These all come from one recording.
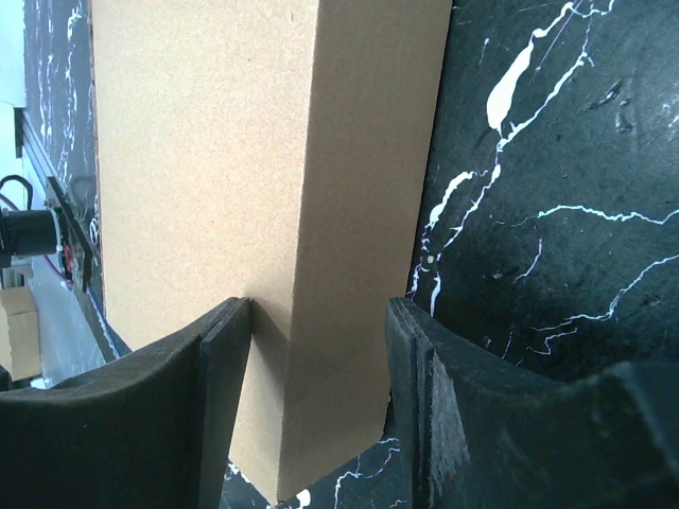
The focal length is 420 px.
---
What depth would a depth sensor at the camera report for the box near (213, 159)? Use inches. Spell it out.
six inches
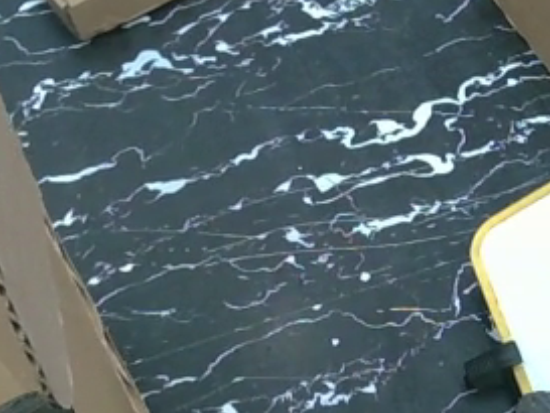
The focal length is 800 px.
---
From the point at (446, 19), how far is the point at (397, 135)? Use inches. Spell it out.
five inches
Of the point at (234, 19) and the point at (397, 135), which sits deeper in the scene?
the point at (234, 19)
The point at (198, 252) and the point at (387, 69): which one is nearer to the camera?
the point at (198, 252)
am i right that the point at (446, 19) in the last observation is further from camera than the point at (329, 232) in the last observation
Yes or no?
yes
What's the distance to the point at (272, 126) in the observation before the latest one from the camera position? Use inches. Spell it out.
five inches
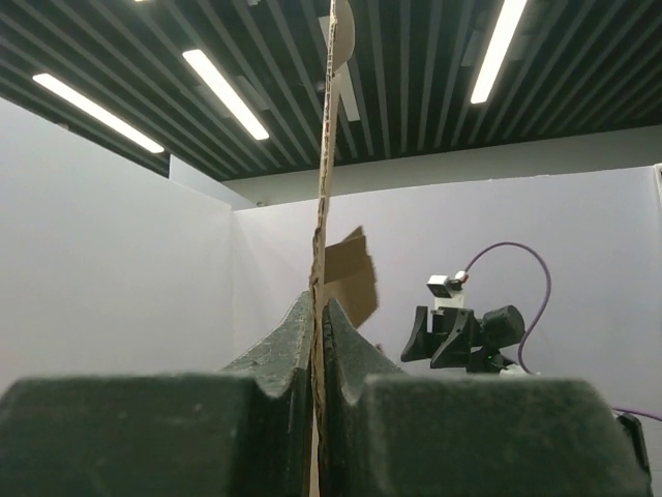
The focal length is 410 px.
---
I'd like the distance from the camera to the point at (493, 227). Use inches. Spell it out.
thirty-seven inches
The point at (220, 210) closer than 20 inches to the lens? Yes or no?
no
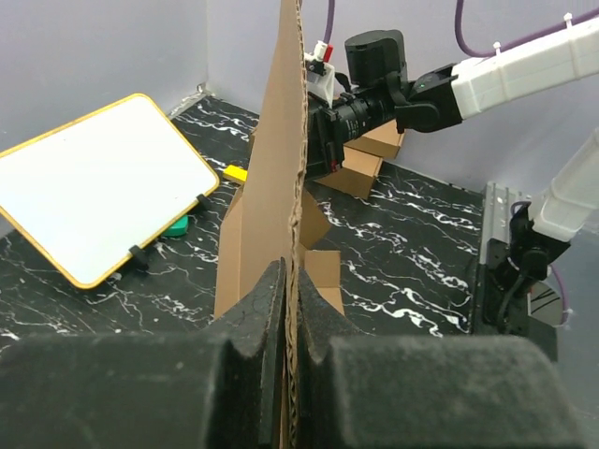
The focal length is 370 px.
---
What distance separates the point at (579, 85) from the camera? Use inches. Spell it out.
twenty-six inches
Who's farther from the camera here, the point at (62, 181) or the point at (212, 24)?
the point at (212, 24)
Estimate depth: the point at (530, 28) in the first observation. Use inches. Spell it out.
five inches
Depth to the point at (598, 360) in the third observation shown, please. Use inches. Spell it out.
thirty-four inches
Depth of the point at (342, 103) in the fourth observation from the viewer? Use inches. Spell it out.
nineteen inches
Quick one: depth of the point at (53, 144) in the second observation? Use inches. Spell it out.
twenty-three inches
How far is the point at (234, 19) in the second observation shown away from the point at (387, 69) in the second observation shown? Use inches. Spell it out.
five inches
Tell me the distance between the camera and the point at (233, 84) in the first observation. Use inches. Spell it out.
five inches
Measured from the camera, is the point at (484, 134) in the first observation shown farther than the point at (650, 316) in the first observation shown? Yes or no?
yes
